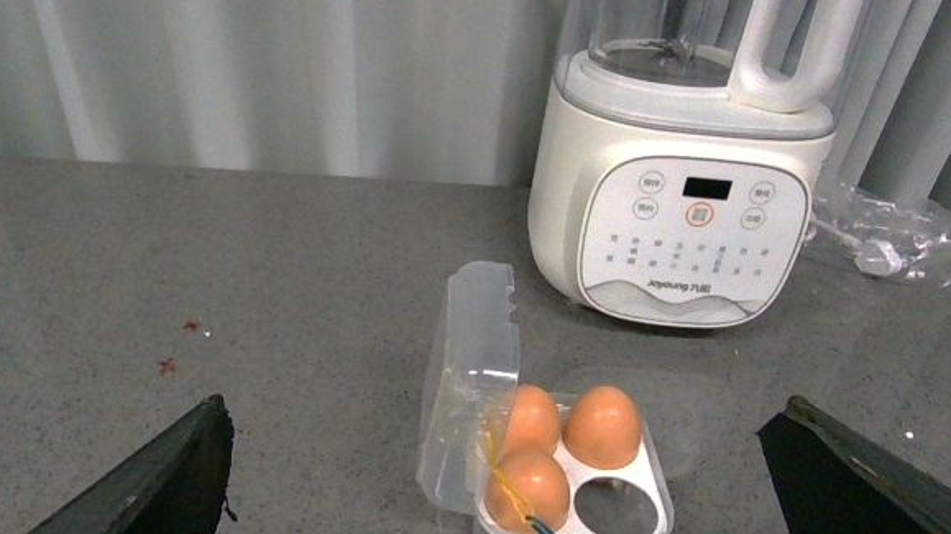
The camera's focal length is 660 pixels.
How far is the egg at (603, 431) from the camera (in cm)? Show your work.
Real size ≈ 4.5 cm
Endpoints: (592, 466), (618, 390)
Size in pixels = √((618 - 592)² + (466 - 390)²) = 80 px
Depth = focal length · real size / size in pixels = 660 · 4.5 / 80 = 37.1 cm
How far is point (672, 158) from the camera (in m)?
0.42
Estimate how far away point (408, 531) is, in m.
0.35
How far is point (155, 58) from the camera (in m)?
0.67
